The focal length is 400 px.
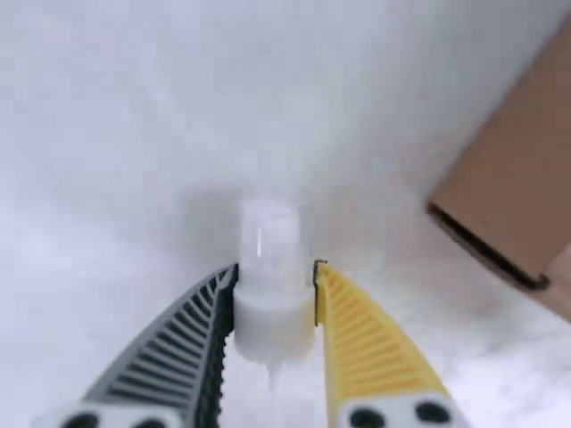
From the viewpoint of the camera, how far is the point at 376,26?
119mm

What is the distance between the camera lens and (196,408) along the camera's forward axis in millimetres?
79

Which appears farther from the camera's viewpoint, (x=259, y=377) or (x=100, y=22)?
(x=259, y=377)

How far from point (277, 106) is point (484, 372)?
0.436 feet

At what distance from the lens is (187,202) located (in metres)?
0.13

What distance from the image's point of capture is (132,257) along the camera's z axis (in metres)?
0.13

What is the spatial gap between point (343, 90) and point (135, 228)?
0.261 feet

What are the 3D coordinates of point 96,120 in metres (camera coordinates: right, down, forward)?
(-0.055, -0.028, 0.118)

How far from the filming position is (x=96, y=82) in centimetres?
11.4

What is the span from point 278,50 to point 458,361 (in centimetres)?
13.4

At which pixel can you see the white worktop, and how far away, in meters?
(134,107), 0.118 meters

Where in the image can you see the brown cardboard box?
(517, 205)

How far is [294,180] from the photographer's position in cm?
13.2

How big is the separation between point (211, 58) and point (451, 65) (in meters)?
0.07

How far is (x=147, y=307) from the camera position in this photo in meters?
0.14

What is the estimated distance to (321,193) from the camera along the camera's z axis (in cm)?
13.5

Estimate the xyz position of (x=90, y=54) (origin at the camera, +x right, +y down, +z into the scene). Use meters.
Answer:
(-0.054, -0.045, 0.112)

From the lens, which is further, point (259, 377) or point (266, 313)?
point (259, 377)
